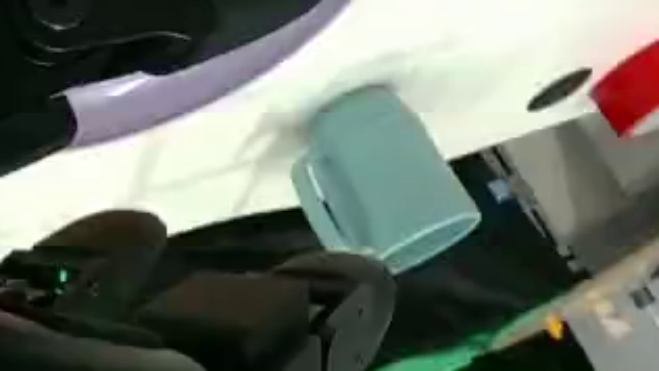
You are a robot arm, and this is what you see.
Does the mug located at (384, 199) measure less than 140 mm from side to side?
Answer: Yep.
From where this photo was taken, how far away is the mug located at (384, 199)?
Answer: Its depth is about 46.8 cm.
